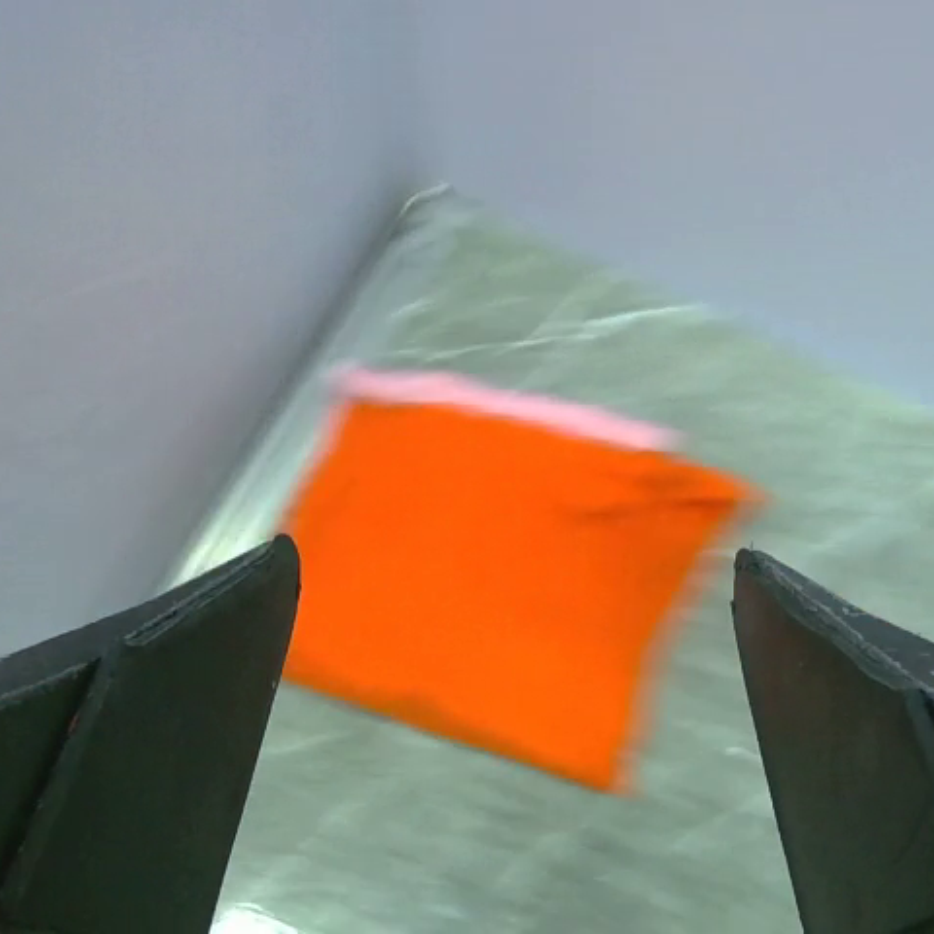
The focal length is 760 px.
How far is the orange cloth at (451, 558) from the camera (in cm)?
45.4
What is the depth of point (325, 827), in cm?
42.1
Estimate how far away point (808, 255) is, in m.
0.470
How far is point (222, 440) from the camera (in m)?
0.493
